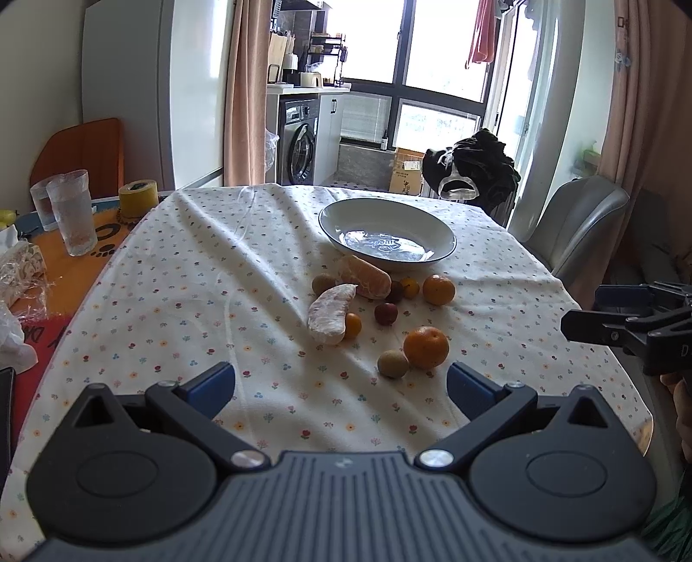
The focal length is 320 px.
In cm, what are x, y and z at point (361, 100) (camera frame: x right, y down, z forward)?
(17.9, -176.0, 264.3)

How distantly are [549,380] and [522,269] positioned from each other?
0.245m

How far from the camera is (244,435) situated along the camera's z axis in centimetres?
22.2

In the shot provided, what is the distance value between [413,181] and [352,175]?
0.691m

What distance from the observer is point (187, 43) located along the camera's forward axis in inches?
29.39

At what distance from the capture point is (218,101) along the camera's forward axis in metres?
1.054

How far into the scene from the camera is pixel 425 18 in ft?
6.514

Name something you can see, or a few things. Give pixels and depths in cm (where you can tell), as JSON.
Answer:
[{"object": "grey chair", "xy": [575, 227]}, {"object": "white bowl", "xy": [387, 236], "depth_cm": 50.5}, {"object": "yellow tape roll", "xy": [137, 199], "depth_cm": 48.9}, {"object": "small brown fruit", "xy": [392, 364], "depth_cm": 28.1}]

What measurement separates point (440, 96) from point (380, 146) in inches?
29.90

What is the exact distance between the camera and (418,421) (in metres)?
0.246

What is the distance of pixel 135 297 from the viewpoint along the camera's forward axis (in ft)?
1.070

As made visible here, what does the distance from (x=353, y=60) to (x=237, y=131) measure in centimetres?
199.7

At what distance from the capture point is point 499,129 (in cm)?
193.9

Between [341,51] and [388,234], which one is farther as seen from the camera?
[341,51]

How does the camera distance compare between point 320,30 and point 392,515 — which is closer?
point 392,515

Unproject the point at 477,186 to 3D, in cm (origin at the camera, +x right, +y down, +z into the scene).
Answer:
(58.8, -43.9, 126.3)

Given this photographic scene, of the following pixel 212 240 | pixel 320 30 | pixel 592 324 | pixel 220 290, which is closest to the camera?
pixel 592 324

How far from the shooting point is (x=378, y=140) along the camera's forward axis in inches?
110.39
